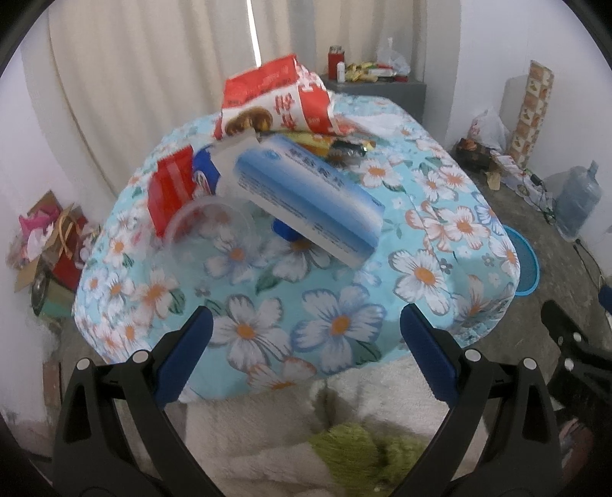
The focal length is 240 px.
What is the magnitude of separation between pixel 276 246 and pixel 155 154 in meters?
0.430

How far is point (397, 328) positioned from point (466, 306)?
3.01 inches

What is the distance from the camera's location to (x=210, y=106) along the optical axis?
101.6 cm

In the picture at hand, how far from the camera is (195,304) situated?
0.194 m

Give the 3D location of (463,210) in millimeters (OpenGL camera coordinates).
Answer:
(198, 42, -248)

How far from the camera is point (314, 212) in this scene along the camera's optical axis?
174mm

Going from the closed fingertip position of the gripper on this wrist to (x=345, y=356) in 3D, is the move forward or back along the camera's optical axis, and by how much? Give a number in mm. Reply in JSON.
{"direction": "forward", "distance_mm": 32}

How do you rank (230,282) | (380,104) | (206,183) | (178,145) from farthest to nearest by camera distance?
(380,104) > (178,145) > (206,183) > (230,282)

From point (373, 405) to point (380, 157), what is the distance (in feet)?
1.013

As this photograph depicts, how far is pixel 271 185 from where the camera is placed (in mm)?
173

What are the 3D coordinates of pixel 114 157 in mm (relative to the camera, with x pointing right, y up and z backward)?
(-1132, 510, -967)

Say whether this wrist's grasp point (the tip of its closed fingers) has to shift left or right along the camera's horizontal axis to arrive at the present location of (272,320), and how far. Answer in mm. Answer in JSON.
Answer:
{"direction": "left", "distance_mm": 27}

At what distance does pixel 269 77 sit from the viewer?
0.229 metres

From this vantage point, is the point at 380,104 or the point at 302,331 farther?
the point at 380,104

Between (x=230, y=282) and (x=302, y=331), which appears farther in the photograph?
(x=230, y=282)

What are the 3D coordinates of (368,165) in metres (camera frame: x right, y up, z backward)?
(0.082, 0.106, -0.297)

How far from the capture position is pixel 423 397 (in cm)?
17.6

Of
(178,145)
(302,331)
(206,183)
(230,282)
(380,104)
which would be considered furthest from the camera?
(380,104)

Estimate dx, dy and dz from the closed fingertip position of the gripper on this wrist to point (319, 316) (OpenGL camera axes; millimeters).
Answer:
(10, -22, -48)

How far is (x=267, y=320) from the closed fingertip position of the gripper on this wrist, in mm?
65

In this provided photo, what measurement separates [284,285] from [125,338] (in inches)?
7.14

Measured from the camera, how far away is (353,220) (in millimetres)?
181

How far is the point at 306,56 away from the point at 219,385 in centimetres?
129.6

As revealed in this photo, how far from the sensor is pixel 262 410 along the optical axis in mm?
176

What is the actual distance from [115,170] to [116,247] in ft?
4.134

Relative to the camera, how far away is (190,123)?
52.5 cm

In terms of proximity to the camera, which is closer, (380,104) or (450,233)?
(450,233)
